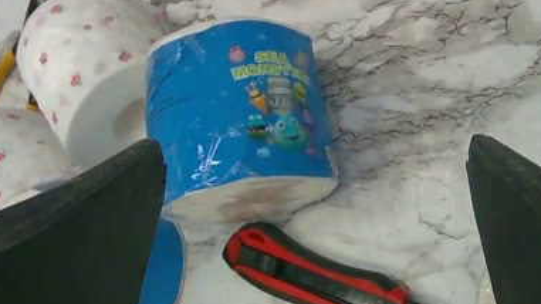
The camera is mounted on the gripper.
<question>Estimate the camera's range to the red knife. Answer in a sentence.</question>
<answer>That's 329 millimeters.</answer>
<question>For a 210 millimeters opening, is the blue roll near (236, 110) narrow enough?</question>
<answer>yes</answer>
